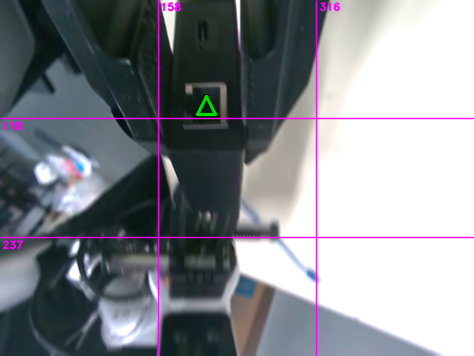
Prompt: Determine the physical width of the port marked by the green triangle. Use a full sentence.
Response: The estimated width of the port marked by the green triangle is 1.1 centimetres.

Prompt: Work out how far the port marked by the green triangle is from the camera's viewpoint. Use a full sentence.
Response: Judging by eye, the port marked by the green triangle is 7.5 centimetres from the camera.

